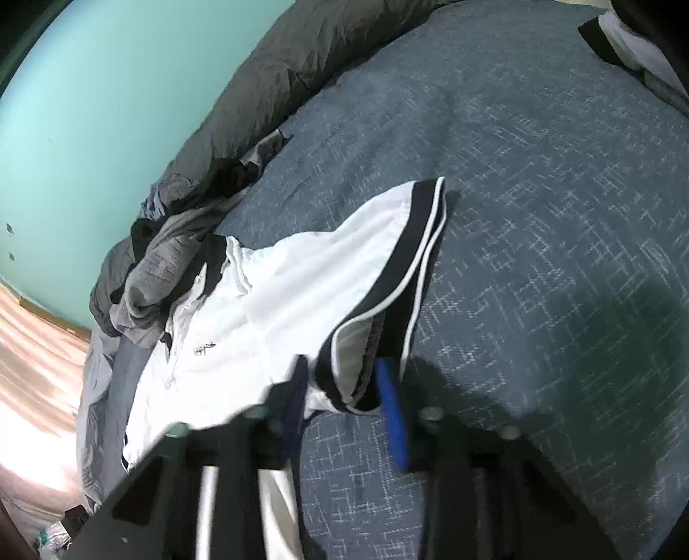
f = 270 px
Say how far the spot at pixel (413, 94) is from the spot at pixel (361, 242). Answer: Taking depth into account, the spot at pixel (413, 94) and the spot at pixel (361, 242) are 26.0 centimeters apart.
In the actual world, the spot at pixel (474, 267) is how far from the spot at pixel (314, 270)? Answer: The spot at pixel (474, 267) and the spot at pixel (314, 270) are 12.0 centimeters apart.
Straight-line distance, the spot at pixel (259, 237) to the spot at pixel (210, 442)? Answer: The distance of the spot at pixel (259, 237) from the spot at pixel (210, 442) is about 31.5 centimeters.
how far away is the spot at pixel (314, 270) from the camera in this shot Answer: From the lens, the spot at pixel (314, 270) is about 20.8 centimeters away.
